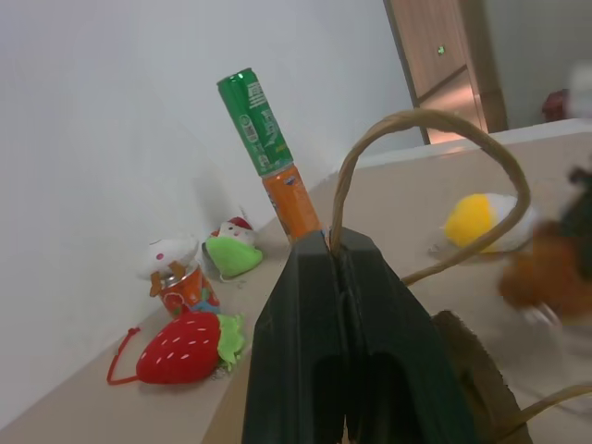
[request] Depth ordering question: point (259, 343) in front of point (426, 240) relative to the camera?
[reply] Yes.
[request] Tell me the distance between point (282, 166) and point (203, 358). (Unit: centimetres)
[reply] Approx. 26.4 cm.
[request] Checking: how far is point (282, 166) from my camera right now? (Unit: centimetres)
[reply] Approx. 51.1 cm.
[request] So how far away from us is point (271, 21) in this picture? (Unit: centimetres)
[reply] Approx. 81.5 cm.
[request] Point (203, 358) closer than point (149, 329)?
[reply] Yes.
[request] Report the point-to-point distance between point (149, 329) and point (271, 21). (Unit: centimetres)
[reply] Approx. 68.1 cm.
[request] Depth to point (206, 370), please. (Unit: centimetres)
[reply] Approx. 38.9 cm.
